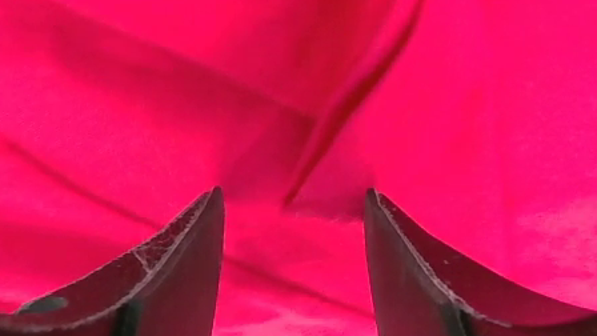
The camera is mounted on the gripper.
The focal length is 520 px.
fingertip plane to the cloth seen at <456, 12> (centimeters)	3.3
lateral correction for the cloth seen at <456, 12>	right
